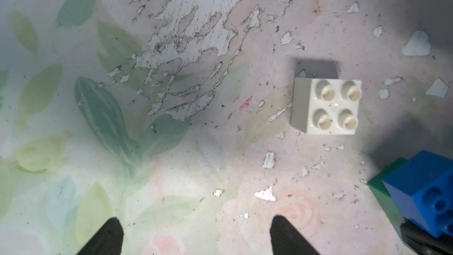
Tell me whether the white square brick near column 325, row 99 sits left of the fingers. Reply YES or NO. NO
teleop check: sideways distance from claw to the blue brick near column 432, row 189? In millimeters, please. right: 134 mm
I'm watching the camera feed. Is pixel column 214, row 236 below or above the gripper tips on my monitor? below
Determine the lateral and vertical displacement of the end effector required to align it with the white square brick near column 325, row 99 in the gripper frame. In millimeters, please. right: 74 mm; up: 33 mm
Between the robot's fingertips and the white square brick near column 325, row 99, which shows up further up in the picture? the white square brick near column 325, row 99
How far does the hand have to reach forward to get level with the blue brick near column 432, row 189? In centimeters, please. roughly 2.4 cm
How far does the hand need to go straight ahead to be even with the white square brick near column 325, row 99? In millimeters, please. roughly 47 mm
